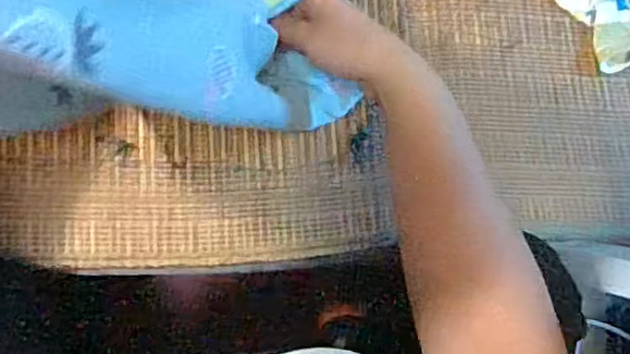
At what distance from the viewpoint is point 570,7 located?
56.0cm

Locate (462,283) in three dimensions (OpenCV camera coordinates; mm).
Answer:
(91, 63, 391)

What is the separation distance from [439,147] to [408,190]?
34 millimetres

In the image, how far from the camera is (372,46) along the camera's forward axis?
0.419 meters

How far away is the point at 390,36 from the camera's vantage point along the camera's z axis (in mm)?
432

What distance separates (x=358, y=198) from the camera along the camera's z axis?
0.530 m

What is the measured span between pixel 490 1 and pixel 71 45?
43.5 centimetres

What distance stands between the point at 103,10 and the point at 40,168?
311mm

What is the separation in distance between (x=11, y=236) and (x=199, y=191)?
136mm

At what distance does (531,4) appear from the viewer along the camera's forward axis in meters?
0.560

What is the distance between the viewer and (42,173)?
1.669ft

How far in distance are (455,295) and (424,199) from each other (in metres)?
0.061

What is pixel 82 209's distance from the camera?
0.510 meters

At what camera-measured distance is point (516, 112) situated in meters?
0.549

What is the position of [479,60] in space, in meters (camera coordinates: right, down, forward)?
(0.147, -0.104, 0.553)

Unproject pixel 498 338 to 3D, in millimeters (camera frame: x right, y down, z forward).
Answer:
(106, 90, 368)

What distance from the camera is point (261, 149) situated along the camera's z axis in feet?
1.737

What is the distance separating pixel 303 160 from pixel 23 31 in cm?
34.9
